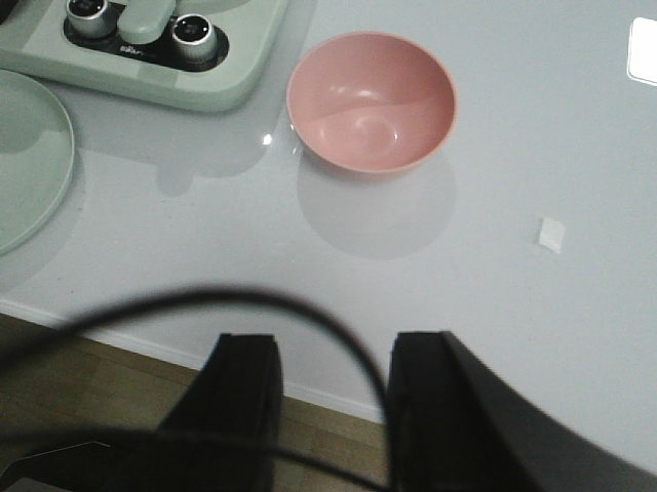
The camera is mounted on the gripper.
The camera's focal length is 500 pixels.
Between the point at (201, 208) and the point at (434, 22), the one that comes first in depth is the point at (201, 208).
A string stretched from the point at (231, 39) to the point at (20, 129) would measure 0.196 m.
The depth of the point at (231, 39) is 0.409 m.
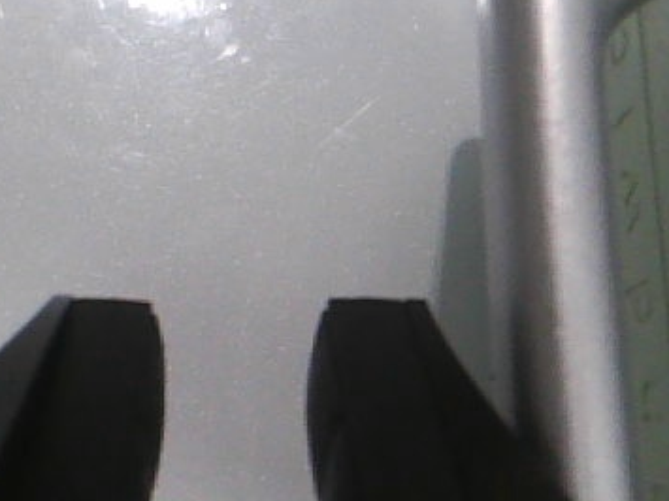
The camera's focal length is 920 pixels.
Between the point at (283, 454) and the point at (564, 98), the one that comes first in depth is the point at (564, 98).
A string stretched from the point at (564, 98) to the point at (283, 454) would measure 0.227 m.
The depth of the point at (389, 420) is 0.096 m.
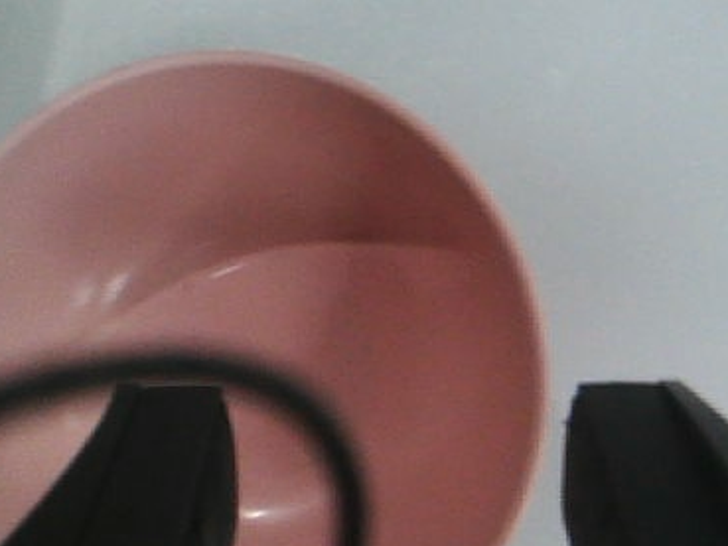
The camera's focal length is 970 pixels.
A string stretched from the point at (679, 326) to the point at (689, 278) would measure 0.013 m.
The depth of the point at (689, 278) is 0.251 m.
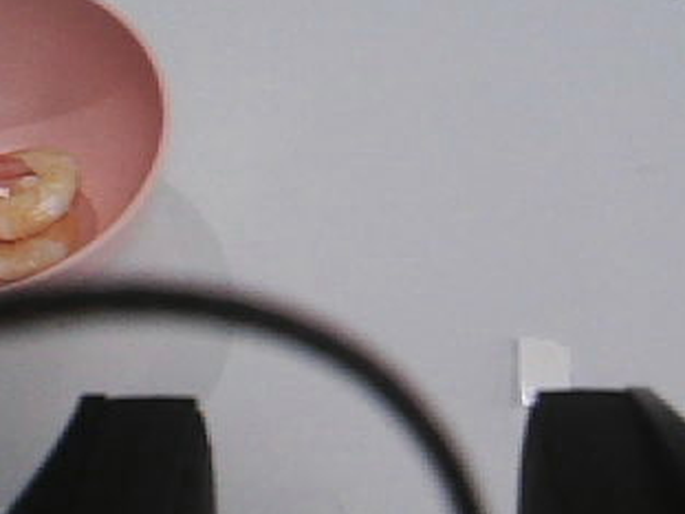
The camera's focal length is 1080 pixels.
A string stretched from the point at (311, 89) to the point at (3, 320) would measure 0.153 m.
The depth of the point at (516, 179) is 0.434 m.
